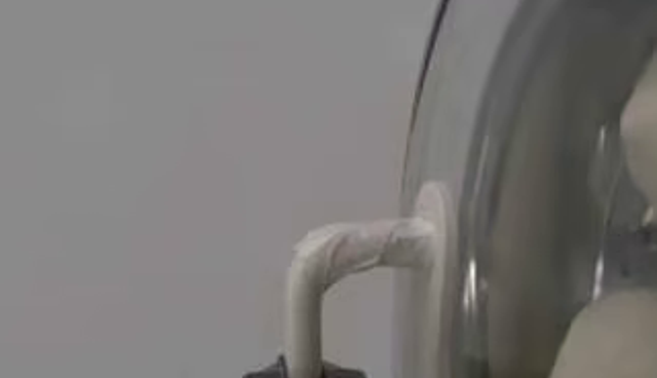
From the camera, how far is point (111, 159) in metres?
0.52

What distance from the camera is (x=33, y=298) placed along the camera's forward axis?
49.9cm

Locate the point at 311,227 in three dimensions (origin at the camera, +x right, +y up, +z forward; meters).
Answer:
(-0.015, -0.031, 0.538)

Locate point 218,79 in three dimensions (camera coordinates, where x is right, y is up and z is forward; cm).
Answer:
(-8.9, 8.7, 53.9)

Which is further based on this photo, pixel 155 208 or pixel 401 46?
pixel 401 46

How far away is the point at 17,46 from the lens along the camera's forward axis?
517mm

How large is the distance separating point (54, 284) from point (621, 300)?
1.303 feet

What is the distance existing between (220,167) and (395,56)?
0.17 meters

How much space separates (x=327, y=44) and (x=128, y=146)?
0.18 metres

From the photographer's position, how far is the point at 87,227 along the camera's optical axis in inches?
20.13

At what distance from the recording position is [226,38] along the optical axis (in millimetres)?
543

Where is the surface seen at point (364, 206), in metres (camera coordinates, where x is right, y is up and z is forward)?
(0.027, -0.015, 0.547)

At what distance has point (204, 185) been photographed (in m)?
0.53

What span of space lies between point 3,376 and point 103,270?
0.367 ft

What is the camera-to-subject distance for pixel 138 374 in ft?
1.66

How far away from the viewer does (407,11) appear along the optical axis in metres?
0.57

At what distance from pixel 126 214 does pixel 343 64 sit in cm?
21.1

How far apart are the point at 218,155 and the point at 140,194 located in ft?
0.23

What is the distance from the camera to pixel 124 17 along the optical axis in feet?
1.75
